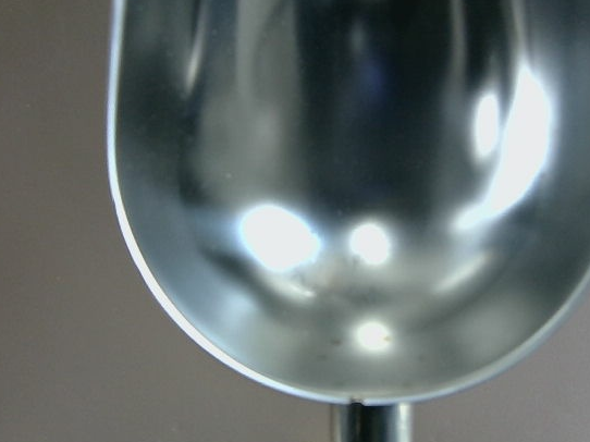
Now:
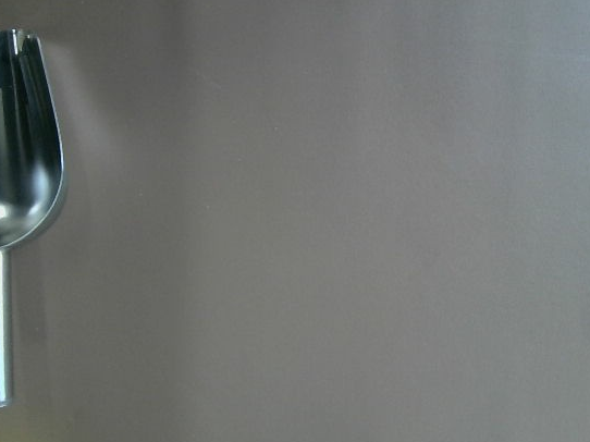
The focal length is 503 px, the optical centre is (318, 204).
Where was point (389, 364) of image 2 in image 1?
out of view
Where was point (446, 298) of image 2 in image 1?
out of view
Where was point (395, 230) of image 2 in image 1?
out of view
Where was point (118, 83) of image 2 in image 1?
hidden
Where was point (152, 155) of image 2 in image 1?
hidden
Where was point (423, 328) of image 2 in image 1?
out of view
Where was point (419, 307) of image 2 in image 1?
out of view
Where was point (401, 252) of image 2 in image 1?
out of view
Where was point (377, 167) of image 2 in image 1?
out of view
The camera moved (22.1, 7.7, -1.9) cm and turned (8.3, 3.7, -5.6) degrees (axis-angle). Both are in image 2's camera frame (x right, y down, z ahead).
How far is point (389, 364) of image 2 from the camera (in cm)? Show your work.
In image 1: out of view, so can't triangulate
Depth by eye ≈ 36.5 cm
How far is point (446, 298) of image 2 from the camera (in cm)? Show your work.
In image 1: out of view, so can't triangulate
Depth by eye ≈ 36.2 cm
